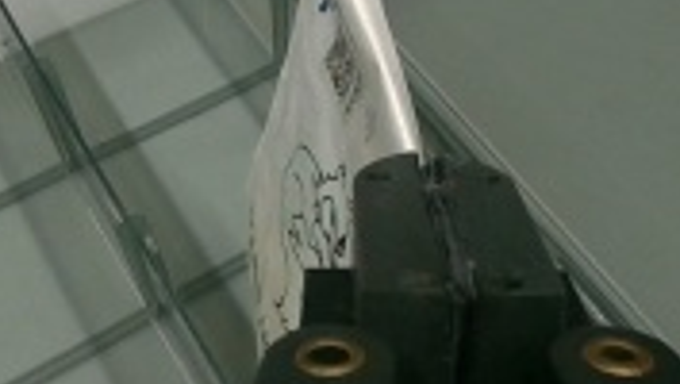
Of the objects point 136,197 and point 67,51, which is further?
point 67,51

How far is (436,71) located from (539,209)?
51mm

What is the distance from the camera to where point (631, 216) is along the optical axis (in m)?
0.213

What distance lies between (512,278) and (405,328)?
1.1 cm

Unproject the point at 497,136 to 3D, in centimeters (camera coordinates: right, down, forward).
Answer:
(4.3, -1.5, 22.5)

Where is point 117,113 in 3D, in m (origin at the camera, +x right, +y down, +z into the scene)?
(-0.061, -0.022, 0.230)

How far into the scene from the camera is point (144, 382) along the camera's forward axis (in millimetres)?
190

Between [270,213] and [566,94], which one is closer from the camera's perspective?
[270,213]

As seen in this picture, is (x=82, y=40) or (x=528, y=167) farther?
(x=82, y=40)

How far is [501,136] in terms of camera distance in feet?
0.739

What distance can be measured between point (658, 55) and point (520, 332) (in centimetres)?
18.9

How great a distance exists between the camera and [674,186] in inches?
8.58

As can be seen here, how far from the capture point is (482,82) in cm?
23.4

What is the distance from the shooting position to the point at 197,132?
0.743 feet

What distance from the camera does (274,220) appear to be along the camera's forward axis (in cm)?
16.3

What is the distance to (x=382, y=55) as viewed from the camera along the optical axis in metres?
0.105

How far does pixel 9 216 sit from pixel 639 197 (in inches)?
6.34

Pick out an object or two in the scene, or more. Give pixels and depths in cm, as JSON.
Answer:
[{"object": "small white packet", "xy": [332, 101], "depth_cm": 12.3}]
